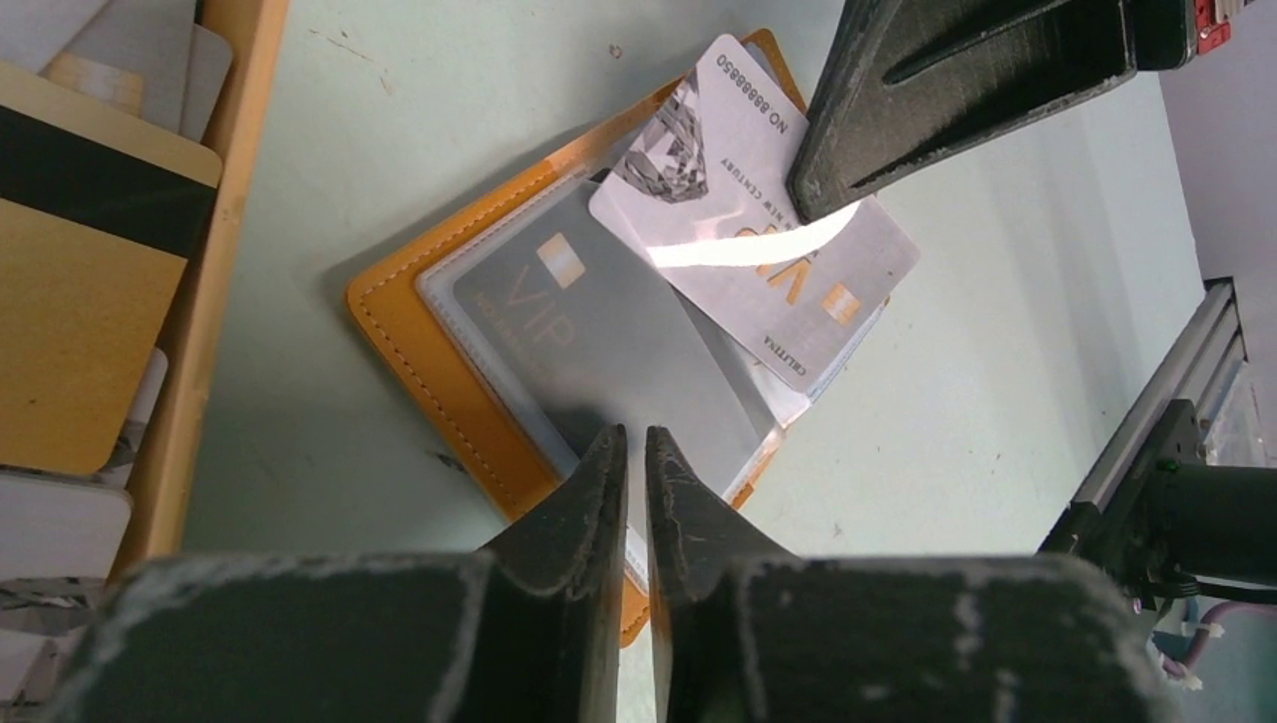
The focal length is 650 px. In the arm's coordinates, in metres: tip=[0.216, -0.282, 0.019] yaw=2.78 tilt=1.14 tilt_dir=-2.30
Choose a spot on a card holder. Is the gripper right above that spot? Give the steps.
Card holder: pixel (410, 335)
Where the gripper would land: (599, 442)
Gap right in the image: about -0.050 m
Gap up in the image: about 0.021 m
Image right, in the arm's axes = (cos(yaw), sin(yaw)) = (cos(2.78), sin(2.78)) = (-0.935, 0.354)
Image up, in the arm's axes = (-sin(yaw), cos(yaw)) = (-0.354, -0.935)
Move = gap right * image right + gap up * image up = -0.050 * (-0.935, 0.354) + 0.021 * (-0.354, -0.935) = (0.039, -0.037) m
New position = tip + move = (0.216, -0.282) + (0.039, -0.037) = (0.255, -0.319) m
Distance to move = sqrt(0.039^2 + (-0.037)^2) = 0.054 m
Lined up (within 0.02 m)? 0.054 >= 0.02, so no
